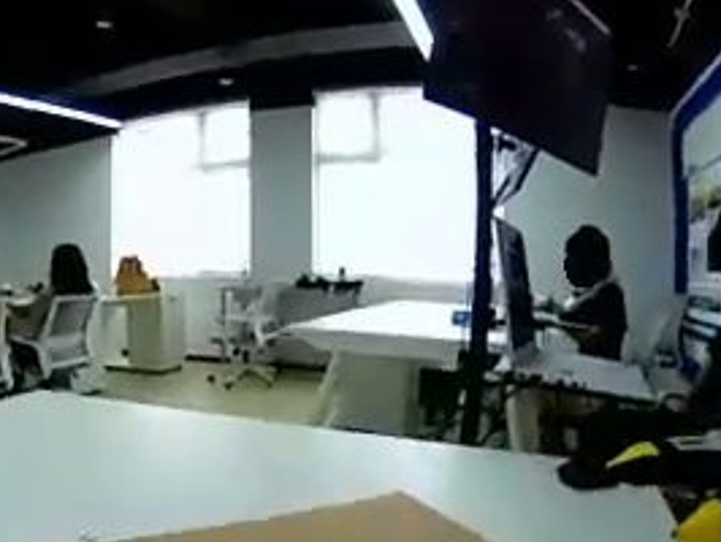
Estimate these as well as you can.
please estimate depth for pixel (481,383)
1.07 meters
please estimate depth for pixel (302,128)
5.32 meters
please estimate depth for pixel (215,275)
5.34 meters
